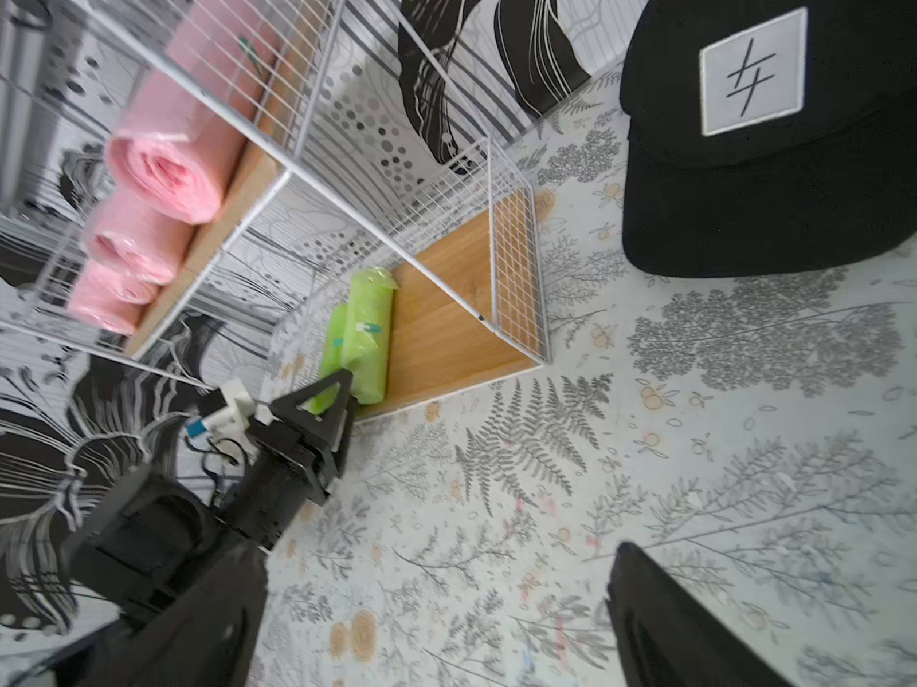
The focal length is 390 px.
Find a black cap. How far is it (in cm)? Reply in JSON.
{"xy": [791, 106], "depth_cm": 22.8}
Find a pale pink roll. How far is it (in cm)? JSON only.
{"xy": [134, 239], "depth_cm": 22.1}
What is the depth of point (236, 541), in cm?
30.4
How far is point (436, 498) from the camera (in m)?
0.37
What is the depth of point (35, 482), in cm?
52.3
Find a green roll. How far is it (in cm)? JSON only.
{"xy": [371, 282], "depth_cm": 48.4}
